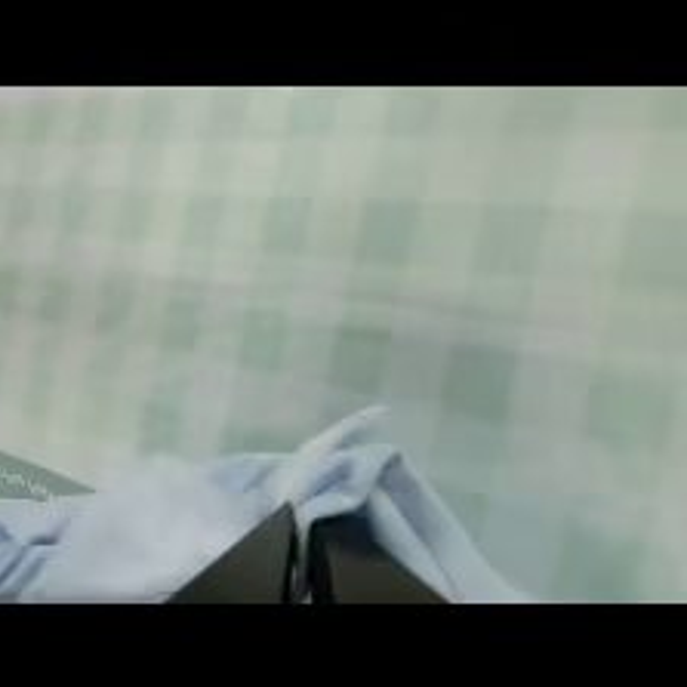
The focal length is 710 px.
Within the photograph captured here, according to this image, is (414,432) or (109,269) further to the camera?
(109,269)

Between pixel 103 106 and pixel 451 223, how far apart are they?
350 millimetres

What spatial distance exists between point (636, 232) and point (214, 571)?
29.6 cm

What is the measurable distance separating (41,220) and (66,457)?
0.218 meters

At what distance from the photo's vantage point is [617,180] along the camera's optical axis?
14.59 inches

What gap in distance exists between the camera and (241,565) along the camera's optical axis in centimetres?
14.5

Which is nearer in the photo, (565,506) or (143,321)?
(565,506)

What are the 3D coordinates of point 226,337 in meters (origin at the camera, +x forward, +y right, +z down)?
(0.492, -0.082, -0.004)

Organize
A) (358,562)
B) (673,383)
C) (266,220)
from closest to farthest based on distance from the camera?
(358,562)
(673,383)
(266,220)

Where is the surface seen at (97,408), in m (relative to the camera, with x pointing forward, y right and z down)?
(0.555, -0.198, 0.052)

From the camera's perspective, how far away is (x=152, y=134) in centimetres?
56.2

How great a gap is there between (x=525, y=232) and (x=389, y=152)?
0.104 m

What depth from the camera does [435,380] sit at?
0.405 meters

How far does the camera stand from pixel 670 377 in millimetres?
342

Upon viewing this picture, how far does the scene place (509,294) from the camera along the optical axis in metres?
0.389

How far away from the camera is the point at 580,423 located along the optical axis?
0.360 m

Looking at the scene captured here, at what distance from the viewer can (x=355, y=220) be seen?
449 millimetres

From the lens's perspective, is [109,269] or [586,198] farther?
[109,269]

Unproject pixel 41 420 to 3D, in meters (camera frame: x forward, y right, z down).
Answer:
(0.592, -0.260, 0.066)

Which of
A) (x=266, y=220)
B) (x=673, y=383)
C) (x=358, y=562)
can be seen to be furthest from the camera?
(x=266, y=220)

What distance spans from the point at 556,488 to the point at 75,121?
504 mm

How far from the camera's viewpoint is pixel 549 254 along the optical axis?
38.2cm

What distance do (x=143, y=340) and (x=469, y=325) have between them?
0.263 m
